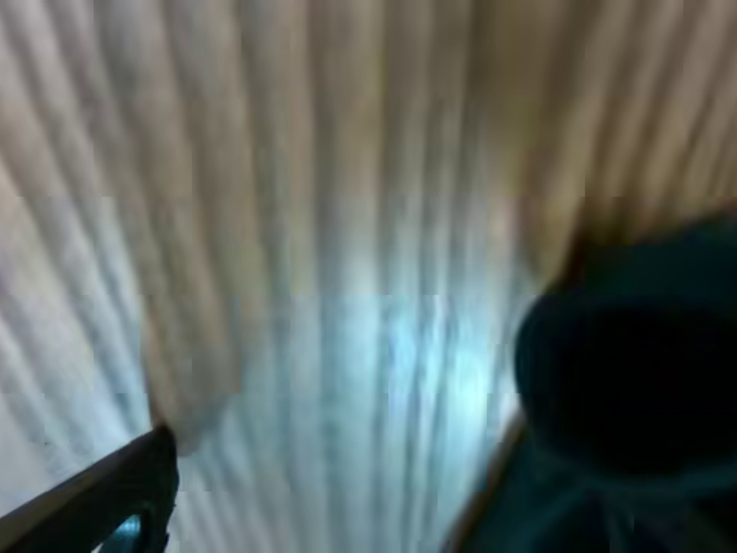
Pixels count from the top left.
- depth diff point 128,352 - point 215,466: -20 mm
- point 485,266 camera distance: 71 mm
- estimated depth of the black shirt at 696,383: 72 mm
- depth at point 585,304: 70 mm
